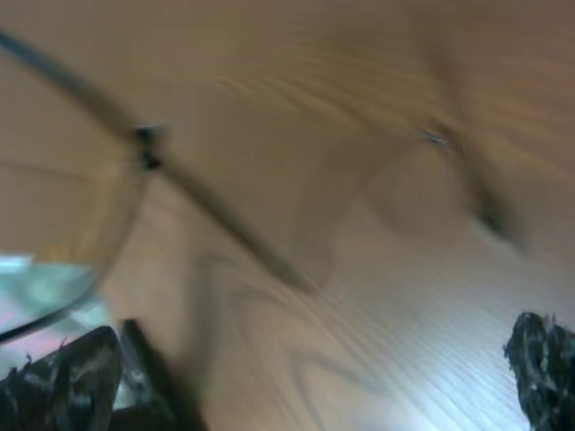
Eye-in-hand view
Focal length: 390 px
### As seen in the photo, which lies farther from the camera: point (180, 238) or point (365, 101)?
point (180, 238)

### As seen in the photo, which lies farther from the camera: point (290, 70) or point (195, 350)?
point (195, 350)

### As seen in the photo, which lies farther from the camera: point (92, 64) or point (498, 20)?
point (92, 64)

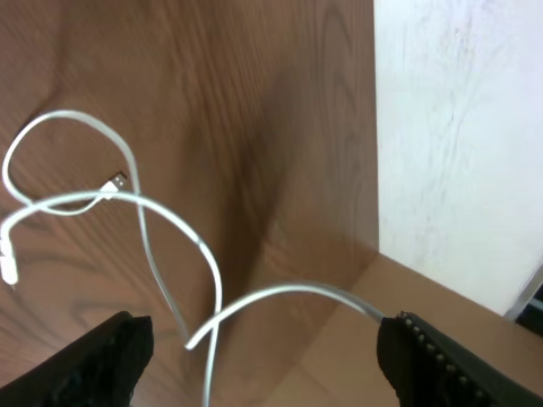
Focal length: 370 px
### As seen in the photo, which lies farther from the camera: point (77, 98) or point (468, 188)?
point (468, 188)

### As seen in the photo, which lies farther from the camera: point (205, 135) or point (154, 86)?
point (205, 135)

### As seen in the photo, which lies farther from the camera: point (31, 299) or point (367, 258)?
point (367, 258)

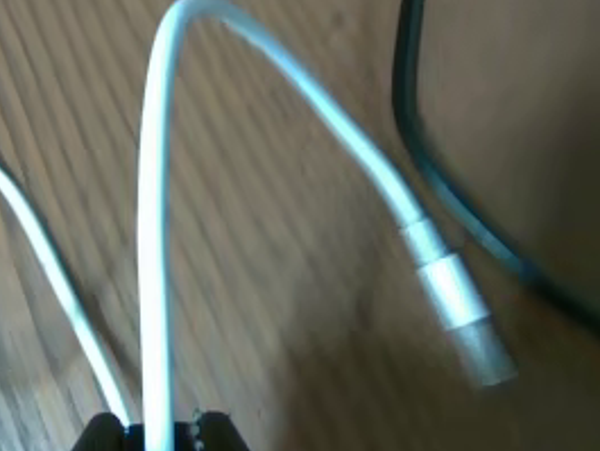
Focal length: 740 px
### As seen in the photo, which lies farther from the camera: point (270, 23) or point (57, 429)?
point (270, 23)

